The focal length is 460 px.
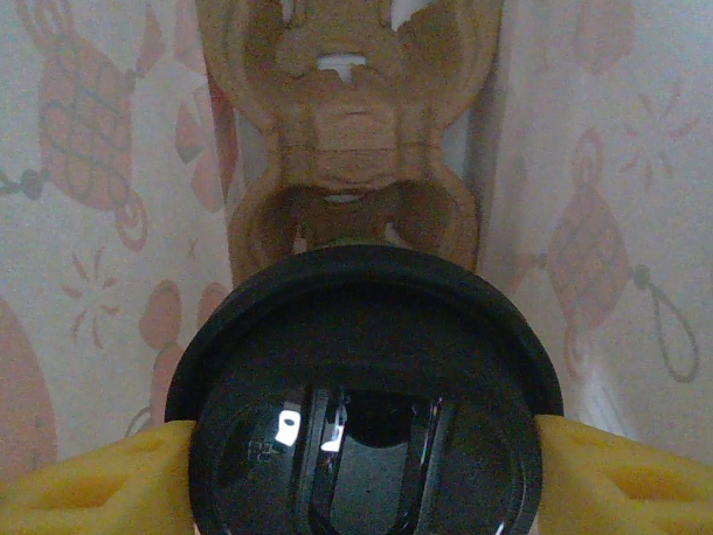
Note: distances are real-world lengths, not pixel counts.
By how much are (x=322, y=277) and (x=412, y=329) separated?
1.9cm

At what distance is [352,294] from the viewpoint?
0.286ft

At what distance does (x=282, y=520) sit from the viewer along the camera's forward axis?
8.3cm

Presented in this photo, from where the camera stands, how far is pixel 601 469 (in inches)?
2.70

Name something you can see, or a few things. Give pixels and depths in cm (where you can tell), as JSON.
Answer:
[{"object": "takeout coffee", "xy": [364, 400], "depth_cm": 7.7}, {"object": "brown pulp cup carrier", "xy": [352, 144]}]

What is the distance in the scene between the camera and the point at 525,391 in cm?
9.4

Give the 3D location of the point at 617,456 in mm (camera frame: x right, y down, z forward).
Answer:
(42, 30, 72)

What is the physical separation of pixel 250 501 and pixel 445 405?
0.039 meters

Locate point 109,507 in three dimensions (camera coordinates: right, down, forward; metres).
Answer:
(-0.034, 0.033, 0.062)

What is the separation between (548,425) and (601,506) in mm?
21

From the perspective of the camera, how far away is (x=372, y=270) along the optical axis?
0.281 ft

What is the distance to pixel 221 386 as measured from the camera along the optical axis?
0.079 metres

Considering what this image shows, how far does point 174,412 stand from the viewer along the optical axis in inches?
3.65

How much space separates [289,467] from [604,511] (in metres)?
0.050

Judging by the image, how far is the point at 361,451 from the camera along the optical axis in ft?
0.259
